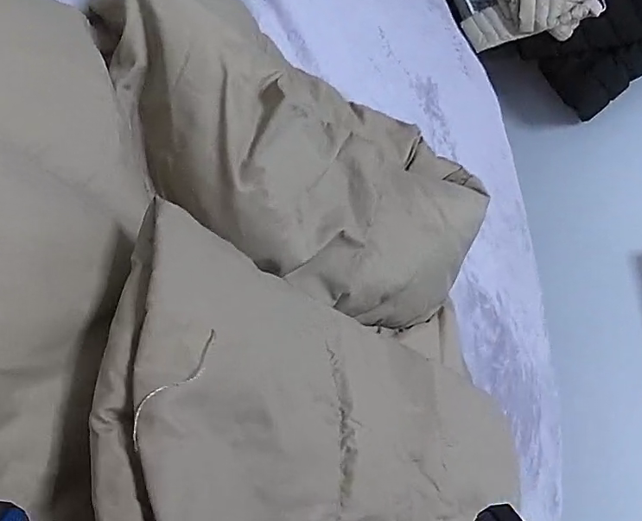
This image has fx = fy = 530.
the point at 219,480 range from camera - 12.4 cm.
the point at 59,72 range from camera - 14.0 cm.
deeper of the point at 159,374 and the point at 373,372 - The point at 373,372.
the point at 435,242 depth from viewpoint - 27.2 cm.
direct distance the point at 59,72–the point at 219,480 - 12.6 cm.
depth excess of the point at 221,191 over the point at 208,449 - 5.5 cm.
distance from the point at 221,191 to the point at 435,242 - 13.1 cm.
